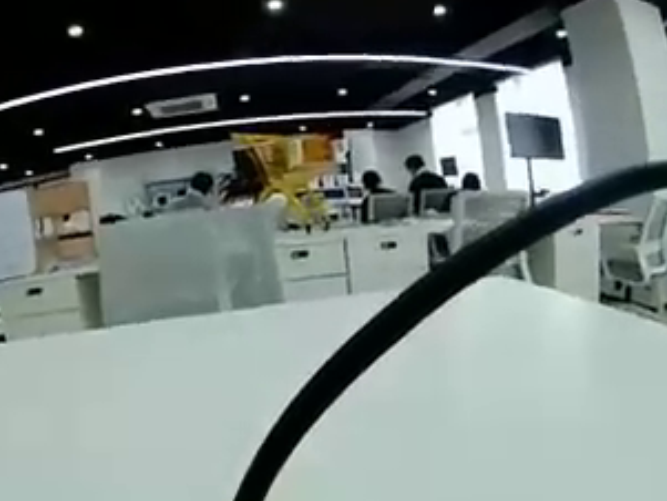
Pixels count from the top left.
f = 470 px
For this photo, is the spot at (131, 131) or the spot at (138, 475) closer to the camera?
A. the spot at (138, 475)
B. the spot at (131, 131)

A. the spot at (138, 475)

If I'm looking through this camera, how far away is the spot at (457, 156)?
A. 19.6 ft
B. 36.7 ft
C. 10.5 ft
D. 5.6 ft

A. 19.6 ft

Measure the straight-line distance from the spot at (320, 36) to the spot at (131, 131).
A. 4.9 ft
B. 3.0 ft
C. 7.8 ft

C. 7.8 ft

